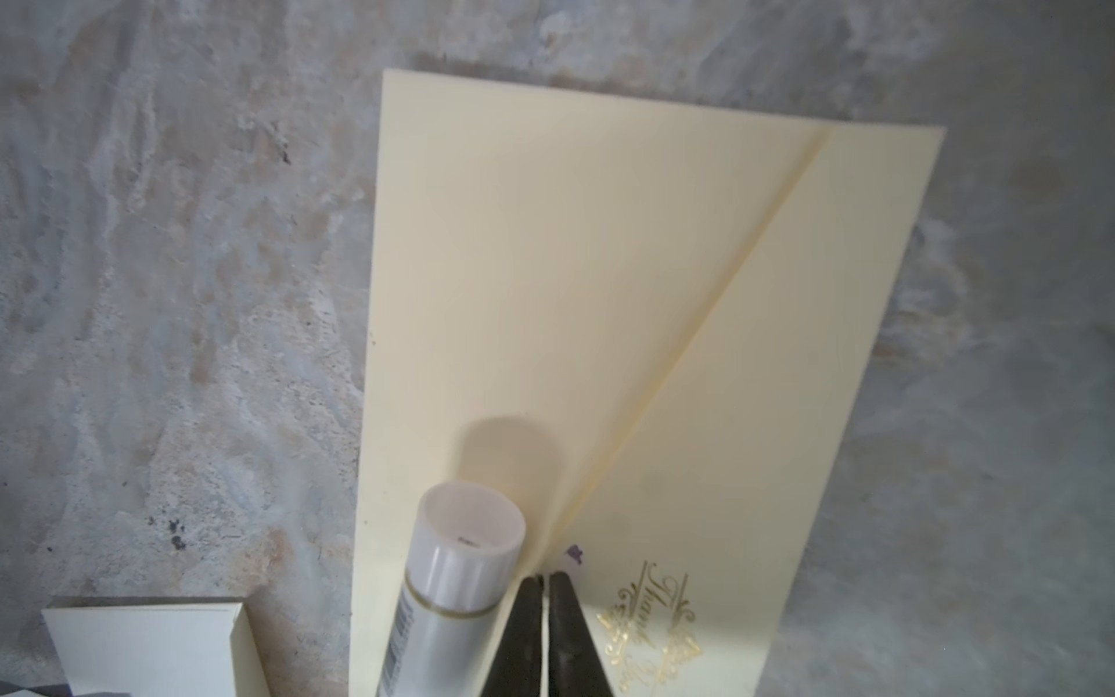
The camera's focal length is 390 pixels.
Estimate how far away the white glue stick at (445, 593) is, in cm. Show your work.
Real size ≈ 2.1 cm
Edge pixels: (402, 584), (497, 605)
Apparent size = √((497 − 402)² + (605 − 584)²) = 97 px
Distance = focal length × real size ÷ apparent size = 390 × 2.1 ÷ 97 = 8.4 cm
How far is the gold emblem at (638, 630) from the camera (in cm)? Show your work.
Real size ≈ 2.2 cm
Edge pixels: (608, 636), (695, 620)
Apparent size = √((695 − 608)² + (636 − 620)²) = 88 px
Distance = focal length × real size ÷ apparent size = 390 × 2.2 ÷ 88 = 9.8 cm
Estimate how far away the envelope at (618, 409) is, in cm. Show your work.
Real size ≈ 11.6 cm
Edge pixels: (365, 382), (841, 433)
Apparent size = √((841 − 365)² + (433 − 382)²) = 479 px
Distance = focal length × real size ÷ apparent size = 390 × 11.6 ÷ 479 = 9.4 cm
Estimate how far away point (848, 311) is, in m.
0.079
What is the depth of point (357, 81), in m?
0.097
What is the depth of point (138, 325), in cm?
12.9
